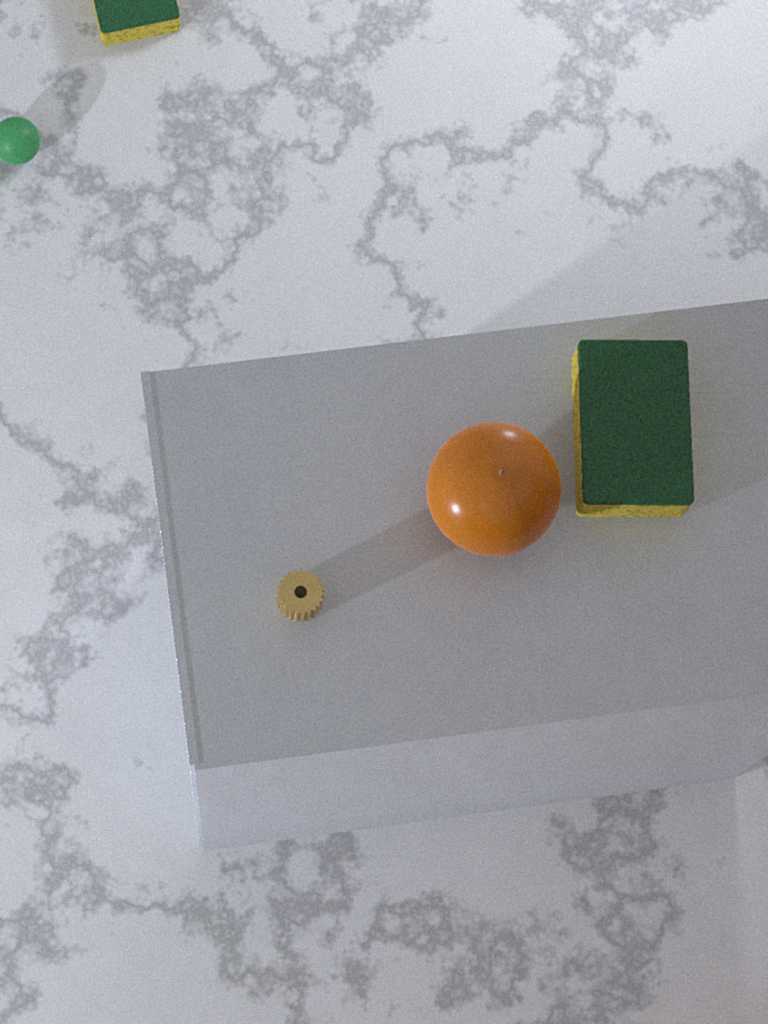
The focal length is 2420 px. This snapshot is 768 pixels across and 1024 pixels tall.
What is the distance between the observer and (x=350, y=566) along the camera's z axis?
4.909ft

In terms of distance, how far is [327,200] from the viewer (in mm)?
2034

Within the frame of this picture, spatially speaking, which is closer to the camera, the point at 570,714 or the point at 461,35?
the point at 570,714

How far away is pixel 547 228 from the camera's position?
80.33 inches

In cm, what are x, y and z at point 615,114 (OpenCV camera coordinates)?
(19.8, -34.0, 207.0)

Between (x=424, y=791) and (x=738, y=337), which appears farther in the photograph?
(x=424, y=791)

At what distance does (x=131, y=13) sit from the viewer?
2.03 m

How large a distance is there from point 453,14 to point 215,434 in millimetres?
706

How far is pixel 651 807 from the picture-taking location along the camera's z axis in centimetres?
192.5

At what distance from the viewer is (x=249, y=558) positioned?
1.49m

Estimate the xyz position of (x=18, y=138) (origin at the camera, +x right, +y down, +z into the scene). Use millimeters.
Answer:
(-301, -308, 1990)

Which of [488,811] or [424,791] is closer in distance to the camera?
[424,791]

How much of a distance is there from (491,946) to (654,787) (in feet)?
0.59

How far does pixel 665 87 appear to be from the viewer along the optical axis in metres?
2.08

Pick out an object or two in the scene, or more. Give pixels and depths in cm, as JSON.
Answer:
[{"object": "ball", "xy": [18, 140], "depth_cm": 199.0}]

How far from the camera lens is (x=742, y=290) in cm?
203.7

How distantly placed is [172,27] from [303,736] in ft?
2.66

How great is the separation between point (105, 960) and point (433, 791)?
321 mm
